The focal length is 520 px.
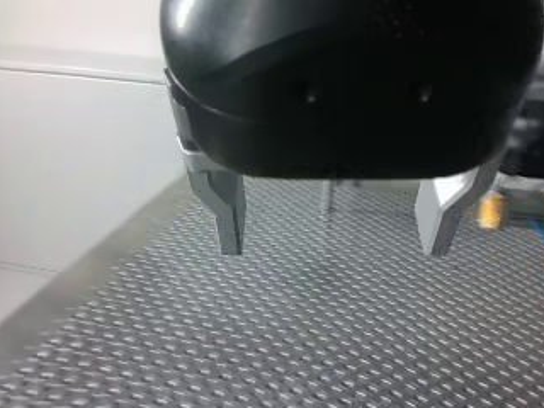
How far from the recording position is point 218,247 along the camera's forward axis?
63.8 cm

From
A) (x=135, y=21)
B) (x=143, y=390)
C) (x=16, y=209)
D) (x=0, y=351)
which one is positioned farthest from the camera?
(x=16, y=209)

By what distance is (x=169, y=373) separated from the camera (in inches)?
17.09

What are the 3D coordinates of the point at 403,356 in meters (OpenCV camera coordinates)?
(0.119, 0.138, 0.460)

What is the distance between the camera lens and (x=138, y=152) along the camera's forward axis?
1506mm

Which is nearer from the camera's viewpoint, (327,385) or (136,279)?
(327,385)

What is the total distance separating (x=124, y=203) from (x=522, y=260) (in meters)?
1.233

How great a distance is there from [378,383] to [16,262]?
171.2cm

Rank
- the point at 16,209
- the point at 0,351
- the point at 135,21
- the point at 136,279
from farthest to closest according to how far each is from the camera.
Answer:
the point at 16,209, the point at 135,21, the point at 136,279, the point at 0,351

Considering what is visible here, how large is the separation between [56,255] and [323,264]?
4.612 feet

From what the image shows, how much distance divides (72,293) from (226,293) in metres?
0.157

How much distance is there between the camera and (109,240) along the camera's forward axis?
645 millimetres

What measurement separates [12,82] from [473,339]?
1469 millimetres

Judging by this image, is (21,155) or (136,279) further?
(21,155)

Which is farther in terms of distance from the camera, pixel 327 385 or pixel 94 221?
pixel 94 221

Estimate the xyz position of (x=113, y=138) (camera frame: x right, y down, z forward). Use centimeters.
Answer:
(-45.4, -18.7, 151.0)

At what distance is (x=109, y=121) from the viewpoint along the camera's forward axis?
58.60 inches

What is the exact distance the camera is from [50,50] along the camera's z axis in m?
1.665

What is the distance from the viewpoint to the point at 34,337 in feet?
1.552

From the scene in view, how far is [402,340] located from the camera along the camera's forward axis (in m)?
0.480

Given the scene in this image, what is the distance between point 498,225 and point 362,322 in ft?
0.544

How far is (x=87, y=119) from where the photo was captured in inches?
59.31

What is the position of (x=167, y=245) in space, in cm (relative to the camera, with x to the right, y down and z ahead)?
(-12.8, 5.1, 63.7)
